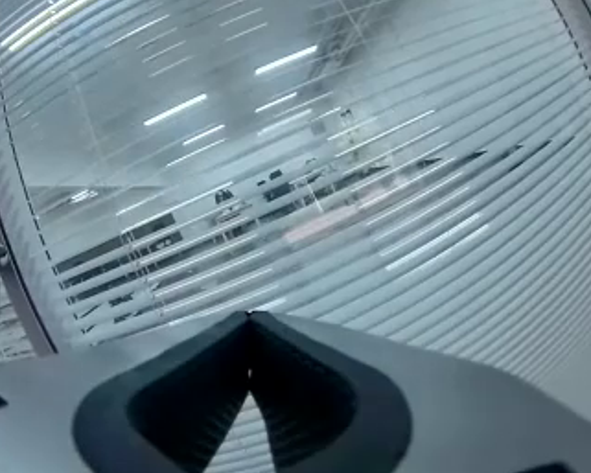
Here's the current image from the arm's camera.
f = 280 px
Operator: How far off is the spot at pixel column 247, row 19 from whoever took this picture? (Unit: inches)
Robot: 10.4 inches.
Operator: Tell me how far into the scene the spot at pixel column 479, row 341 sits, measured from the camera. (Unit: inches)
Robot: 14.9 inches.
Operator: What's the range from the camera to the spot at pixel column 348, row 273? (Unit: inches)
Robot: 13.1 inches.
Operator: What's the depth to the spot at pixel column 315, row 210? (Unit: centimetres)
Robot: 31.6 centimetres.
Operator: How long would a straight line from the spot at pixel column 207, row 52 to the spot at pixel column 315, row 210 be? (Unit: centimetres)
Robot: 22.8 centimetres.
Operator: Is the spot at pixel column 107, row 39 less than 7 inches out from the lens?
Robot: No.
